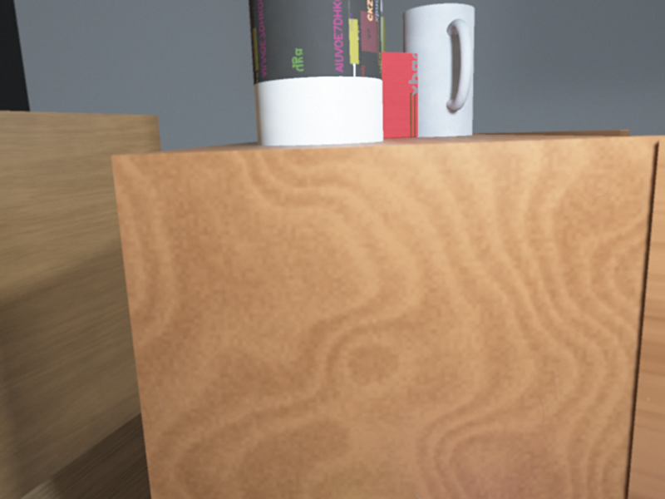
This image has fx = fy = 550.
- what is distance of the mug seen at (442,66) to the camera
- 49.2 centimeters.
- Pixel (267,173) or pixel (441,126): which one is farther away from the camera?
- Pixel (441,126).
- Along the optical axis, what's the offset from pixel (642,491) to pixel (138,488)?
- 24.0 centimeters.
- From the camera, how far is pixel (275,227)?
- 23.9 centimeters.
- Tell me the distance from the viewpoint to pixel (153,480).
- 26.6 centimeters.
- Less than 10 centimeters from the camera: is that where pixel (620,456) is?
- Nope.
